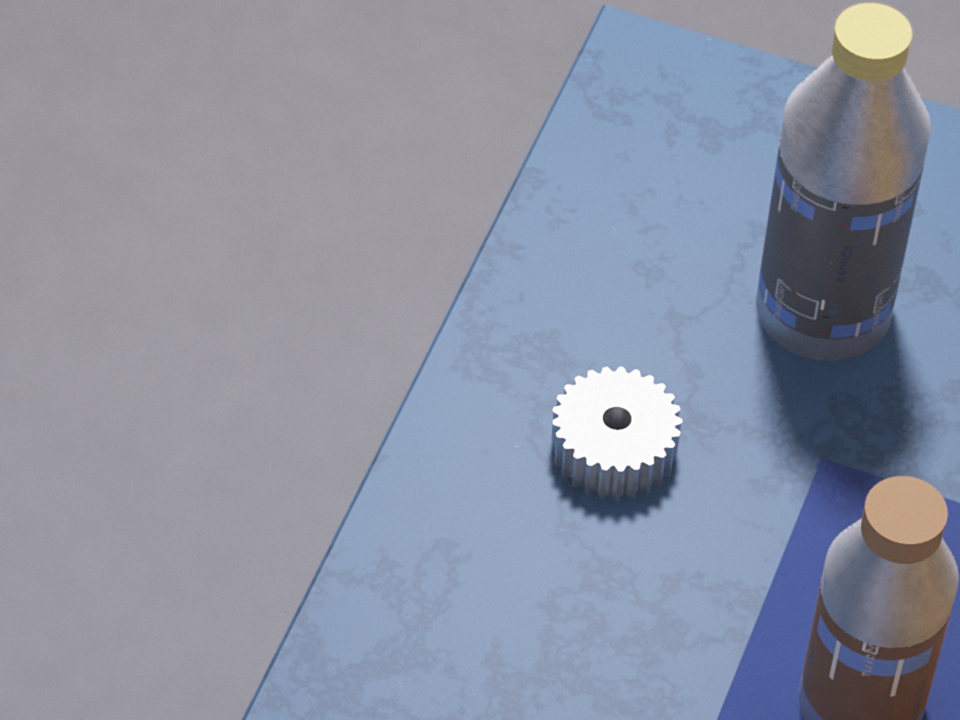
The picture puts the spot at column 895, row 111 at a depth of 1.2 m.
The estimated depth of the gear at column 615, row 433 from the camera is 1.3 m.
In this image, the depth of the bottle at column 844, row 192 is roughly 1.2 m.
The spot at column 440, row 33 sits 2.7 m from the camera.
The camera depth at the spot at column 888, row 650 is 1.1 m.
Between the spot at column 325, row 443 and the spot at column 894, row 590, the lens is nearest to the spot at column 894, row 590.
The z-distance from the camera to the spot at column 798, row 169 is 1.2 m.
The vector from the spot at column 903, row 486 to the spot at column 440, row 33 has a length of 1.6 m.
